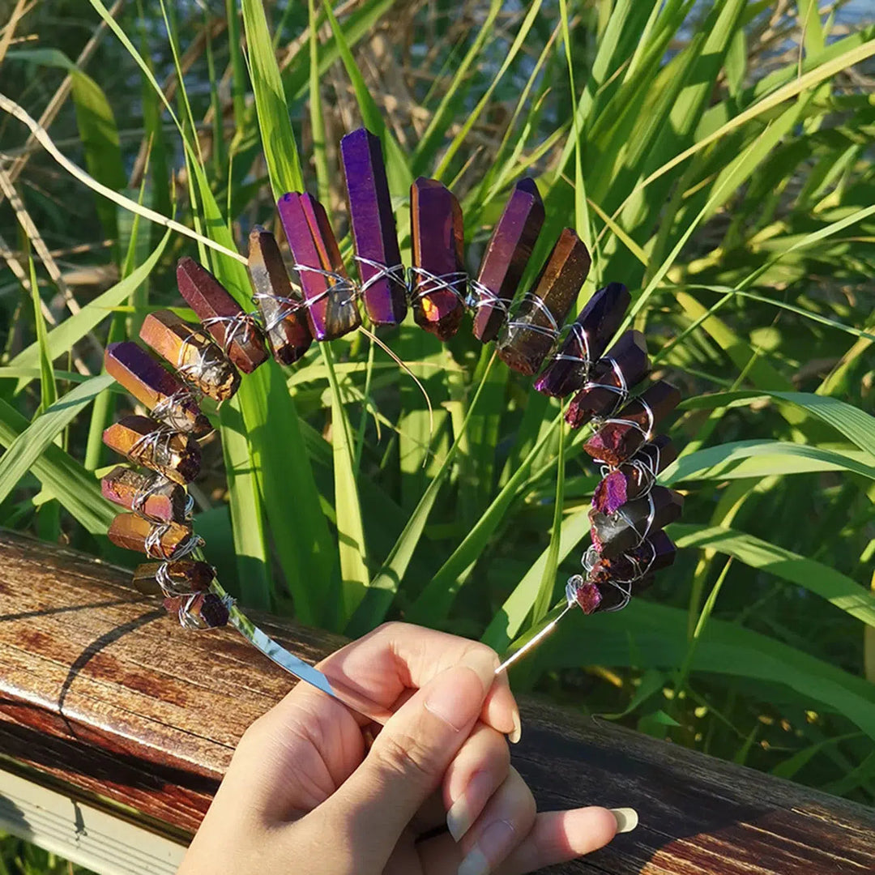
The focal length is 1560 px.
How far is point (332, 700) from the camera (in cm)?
42.2
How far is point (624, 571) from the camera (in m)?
0.458
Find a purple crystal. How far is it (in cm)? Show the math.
Location: (373, 228)
Endpoints: (358, 130), (390, 324)
Span in the image = √((390 - 358)² + (324 - 130)²) = 197 px
Physical span ≈ 5.4 cm
Distance = focal length · physical span / span in the image = 1560 · 5.4 / 197 = 42.8 cm
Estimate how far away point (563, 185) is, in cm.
54.4
